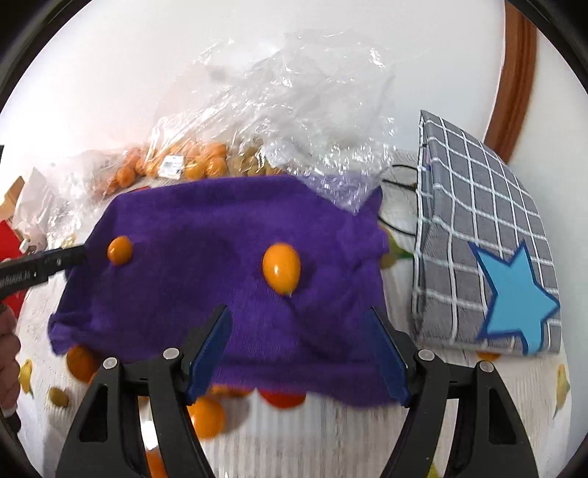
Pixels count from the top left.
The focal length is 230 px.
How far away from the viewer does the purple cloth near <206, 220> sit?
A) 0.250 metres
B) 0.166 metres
A) 0.250 metres
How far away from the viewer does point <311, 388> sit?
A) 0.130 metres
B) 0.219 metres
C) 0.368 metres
A) 0.130 metres
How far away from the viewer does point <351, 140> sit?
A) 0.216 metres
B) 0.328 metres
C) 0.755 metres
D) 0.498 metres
A) 0.216 metres
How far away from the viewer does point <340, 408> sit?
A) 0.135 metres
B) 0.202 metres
A) 0.135 metres
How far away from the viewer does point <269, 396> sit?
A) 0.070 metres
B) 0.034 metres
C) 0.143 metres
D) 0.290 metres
C) 0.143 metres
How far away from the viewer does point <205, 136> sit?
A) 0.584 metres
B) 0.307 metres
B) 0.307 metres
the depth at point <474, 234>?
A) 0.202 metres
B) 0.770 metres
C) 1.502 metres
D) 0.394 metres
A) 0.202 metres
